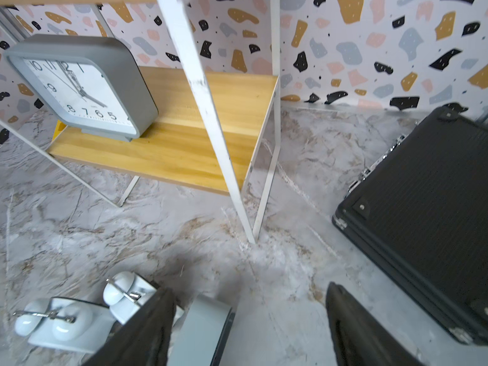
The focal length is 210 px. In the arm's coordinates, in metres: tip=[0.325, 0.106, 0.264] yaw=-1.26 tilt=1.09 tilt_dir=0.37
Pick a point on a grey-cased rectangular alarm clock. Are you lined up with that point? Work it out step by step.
Grey-cased rectangular alarm clock: at (82, 72)
Going straight down, the gripper lands at: (272, 325)
Offset right in the picture ≈ -0.181 m
Offset up in the picture ≈ 0.197 m
Picture right, in the arm's axes = (cos(yaw), sin(yaw)) = (cos(-1.26), sin(-1.26)) = (0.306, -0.952)
Picture up, in the arm's axes = (-sin(yaw), cos(yaw)) = (0.952, 0.306)
Move = offset right × picture right + offset up × picture up = -0.181 × (0.306, -0.952) + 0.197 × (0.952, 0.306) = (0.132, 0.233) m
Goal = tip + move = (0.325, 0.106) + (0.132, 0.233) = (0.457, 0.339) m
Length of the move = √(0.132² + 0.233²) = 0.268 m
Lined up (within 0.02 m)? 0.268 ≥ 0.02, so no
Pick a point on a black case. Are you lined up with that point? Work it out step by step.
Black case: at (449, 215)
Going straight down, the gripper lands at: (272, 325)
Offset right in the picture ≈ 0.248 m
Offset up in the picture ≈ 0.114 m
Picture right, in the arm's axes = (cos(yaw), sin(yaw)) = (cos(-1.26), sin(-1.26)) = (0.306, -0.952)
Picture up, in the arm's axes = (-sin(yaw), cos(yaw)) = (0.952, 0.306)
Move = offset right × picture right + offset up × picture up = 0.248 × (0.306, -0.952) + 0.114 × (0.952, 0.306) = (0.184, -0.201) m
Goal = tip + move = (0.325, 0.106) + (0.184, -0.201) = (0.509, -0.095) m
Length of the move = √(0.184² + (-0.201)²) = 0.273 m
Lined up (within 0.02 m)? 0.273 ≥ 0.02, so no
